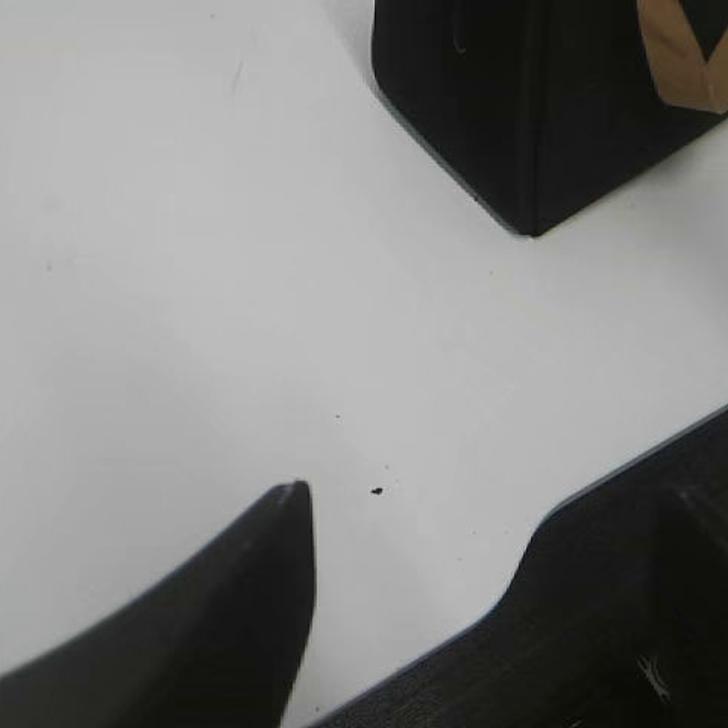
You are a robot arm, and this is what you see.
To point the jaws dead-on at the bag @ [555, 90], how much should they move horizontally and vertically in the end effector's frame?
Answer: The gripper should go 3.7 cm right and 5.6 cm up.
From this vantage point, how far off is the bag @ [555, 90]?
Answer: Close to 34.1 cm.
